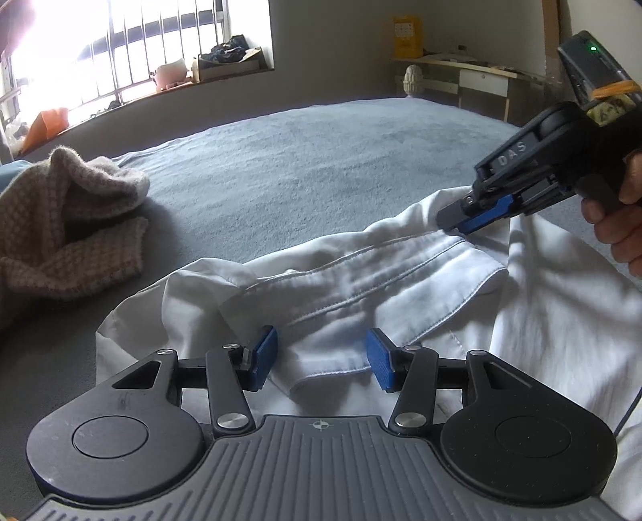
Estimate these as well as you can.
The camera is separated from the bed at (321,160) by 41.5 cm.
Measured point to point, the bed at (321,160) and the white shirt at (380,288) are 29.2 cm apart.
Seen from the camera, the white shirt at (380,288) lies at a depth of 17.6 cm.
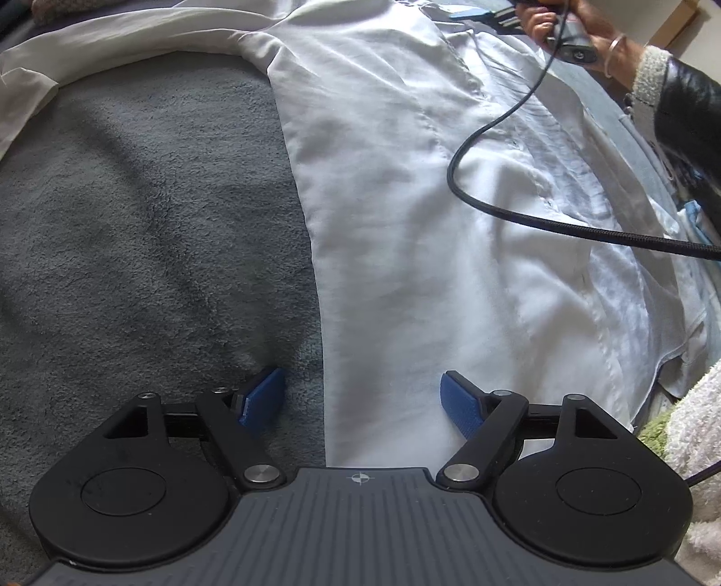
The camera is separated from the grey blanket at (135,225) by 13.2 cm.
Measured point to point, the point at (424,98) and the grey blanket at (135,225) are 21.9 cm apart.
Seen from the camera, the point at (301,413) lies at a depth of 13.2 cm.
